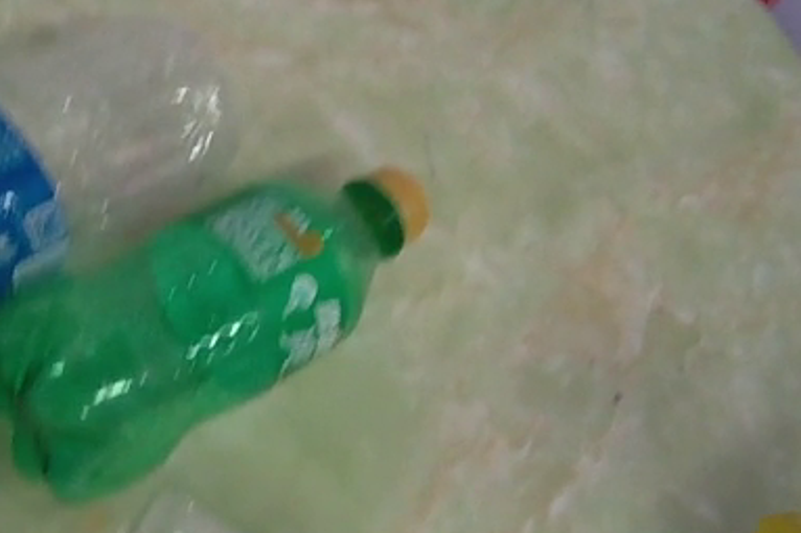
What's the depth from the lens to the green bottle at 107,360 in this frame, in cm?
Roughly 21.2cm.

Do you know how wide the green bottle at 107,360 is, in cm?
Around 5.4cm across.

